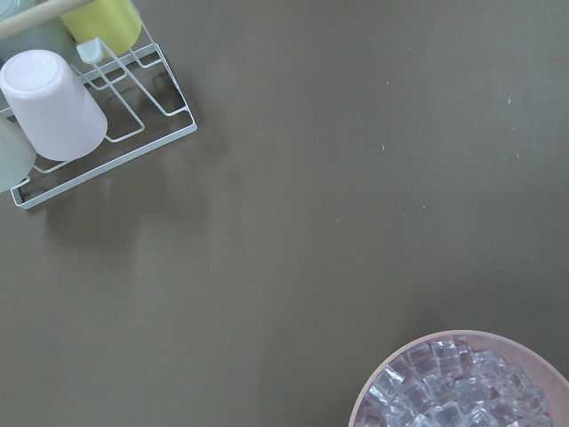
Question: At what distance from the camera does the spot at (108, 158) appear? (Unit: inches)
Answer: 19.5 inches

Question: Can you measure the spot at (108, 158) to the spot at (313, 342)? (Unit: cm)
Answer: 31.9 centimeters

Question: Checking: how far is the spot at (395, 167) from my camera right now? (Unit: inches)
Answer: 18.9 inches

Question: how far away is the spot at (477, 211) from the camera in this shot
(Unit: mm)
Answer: 463 millimeters

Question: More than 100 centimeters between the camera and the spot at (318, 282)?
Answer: No

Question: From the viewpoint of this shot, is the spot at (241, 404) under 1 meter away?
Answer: Yes

